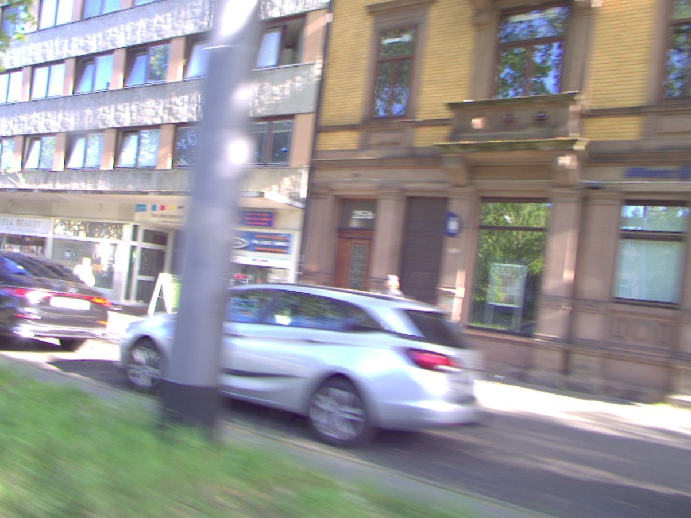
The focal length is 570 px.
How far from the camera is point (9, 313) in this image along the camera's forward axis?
25.2 ft

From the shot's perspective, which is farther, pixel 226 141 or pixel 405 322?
pixel 405 322

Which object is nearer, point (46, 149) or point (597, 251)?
point (597, 251)

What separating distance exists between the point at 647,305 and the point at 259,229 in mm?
9887

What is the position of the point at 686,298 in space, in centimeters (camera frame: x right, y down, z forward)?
(648, 75, 1101)

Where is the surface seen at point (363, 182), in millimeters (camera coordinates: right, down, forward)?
(462, -1873, 14782)

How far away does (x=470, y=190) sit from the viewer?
13080 millimetres

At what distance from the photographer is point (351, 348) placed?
539 cm

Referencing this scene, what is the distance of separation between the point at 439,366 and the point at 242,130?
8.59 ft

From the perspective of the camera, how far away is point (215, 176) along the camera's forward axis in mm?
4370

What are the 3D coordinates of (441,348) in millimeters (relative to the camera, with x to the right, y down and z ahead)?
(886, 799, 5233)

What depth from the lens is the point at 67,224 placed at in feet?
71.7

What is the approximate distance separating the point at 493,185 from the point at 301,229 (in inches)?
205

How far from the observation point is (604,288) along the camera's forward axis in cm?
1167

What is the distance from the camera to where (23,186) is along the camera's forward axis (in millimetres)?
22400

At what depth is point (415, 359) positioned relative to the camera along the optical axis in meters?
5.21

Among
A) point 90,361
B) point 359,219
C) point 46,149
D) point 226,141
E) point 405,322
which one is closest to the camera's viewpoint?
point 226,141

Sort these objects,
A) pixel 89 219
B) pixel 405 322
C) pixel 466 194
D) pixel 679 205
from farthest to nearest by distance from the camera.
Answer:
pixel 89 219, pixel 466 194, pixel 679 205, pixel 405 322

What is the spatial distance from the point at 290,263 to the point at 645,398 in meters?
8.92

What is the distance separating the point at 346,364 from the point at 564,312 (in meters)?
7.90

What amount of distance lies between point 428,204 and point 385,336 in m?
9.12

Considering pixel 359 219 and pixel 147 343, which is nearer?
pixel 147 343

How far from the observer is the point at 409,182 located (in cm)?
1412
